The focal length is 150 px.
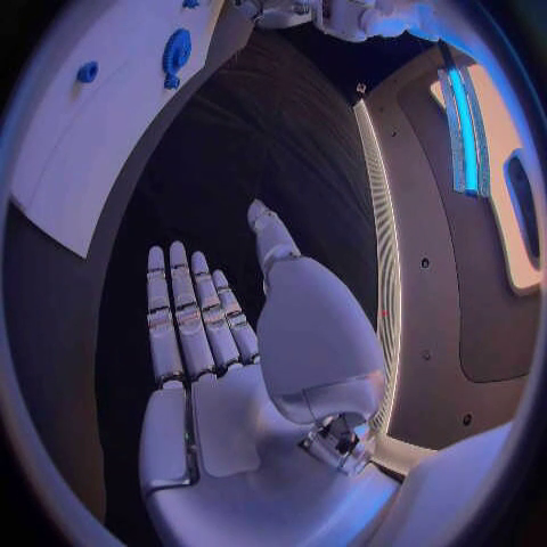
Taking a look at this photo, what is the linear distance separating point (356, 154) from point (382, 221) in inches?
28.22

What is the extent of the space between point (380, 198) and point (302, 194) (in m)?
1.177

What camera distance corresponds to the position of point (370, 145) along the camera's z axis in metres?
1.508

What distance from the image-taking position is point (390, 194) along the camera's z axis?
1311 millimetres

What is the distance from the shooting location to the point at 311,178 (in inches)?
39.39

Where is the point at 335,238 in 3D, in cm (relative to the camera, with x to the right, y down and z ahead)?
(49.0, -20.4, 106.5)

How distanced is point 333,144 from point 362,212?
0.621 metres

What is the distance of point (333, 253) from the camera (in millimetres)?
1034

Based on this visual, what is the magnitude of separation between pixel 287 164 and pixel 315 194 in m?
0.258

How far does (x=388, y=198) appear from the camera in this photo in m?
1.331

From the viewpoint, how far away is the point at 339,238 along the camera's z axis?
1085 millimetres

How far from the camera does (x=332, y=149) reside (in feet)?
3.894

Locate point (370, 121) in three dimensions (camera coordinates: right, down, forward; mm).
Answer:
(1463, -1762, 1503)

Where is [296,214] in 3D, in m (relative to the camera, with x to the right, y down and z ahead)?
(0.165, -0.285, 0.900)

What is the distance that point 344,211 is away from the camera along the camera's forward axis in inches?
45.88

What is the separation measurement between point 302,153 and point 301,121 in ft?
1.031

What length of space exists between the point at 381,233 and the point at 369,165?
77.3cm

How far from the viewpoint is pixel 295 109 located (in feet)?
3.329
